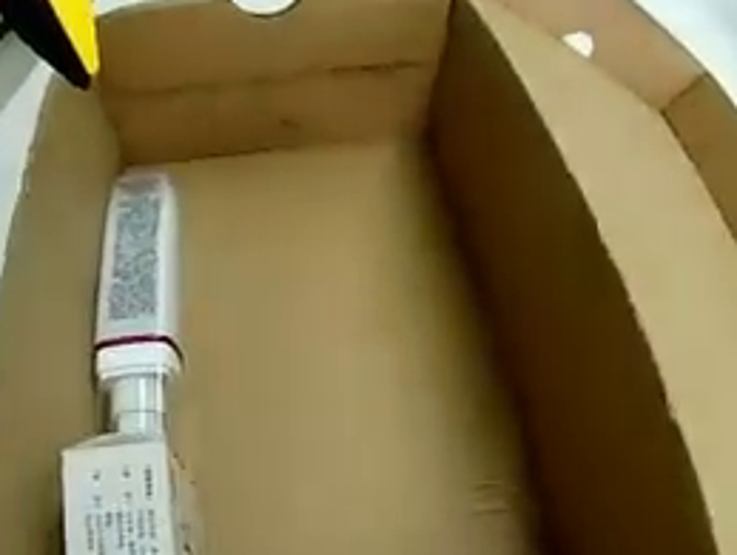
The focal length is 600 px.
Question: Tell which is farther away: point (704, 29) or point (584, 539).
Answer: point (704, 29)

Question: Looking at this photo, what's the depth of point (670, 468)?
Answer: 12.1 cm

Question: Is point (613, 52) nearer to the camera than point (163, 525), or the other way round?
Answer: point (163, 525)

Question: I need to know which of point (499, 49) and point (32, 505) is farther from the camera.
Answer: point (499, 49)

